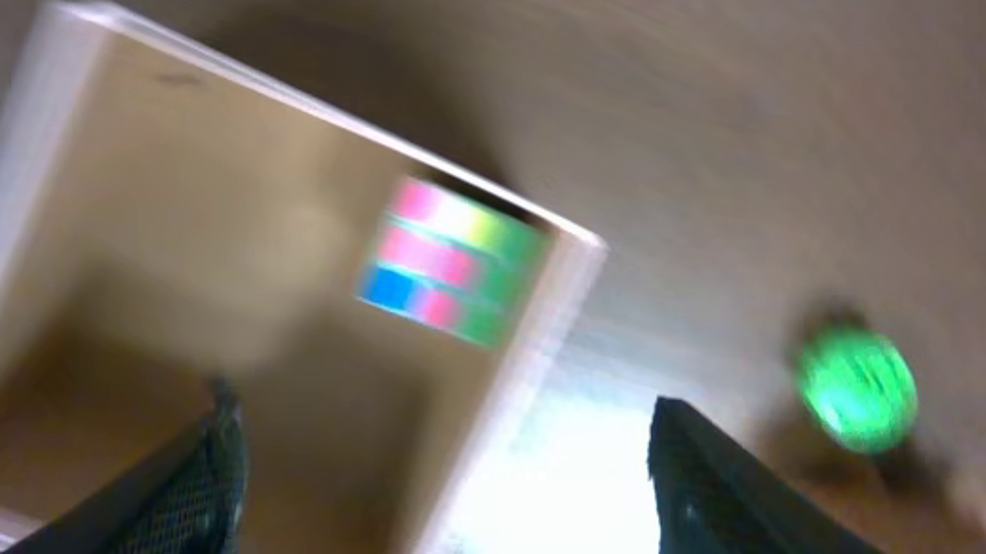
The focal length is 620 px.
- Do we move right or left to line up with the green ball?
a. right
b. left
- a.
- How far to go forward till I'm level with the green ball?
a. 189 mm
b. 297 mm
c. 121 mm
- a.
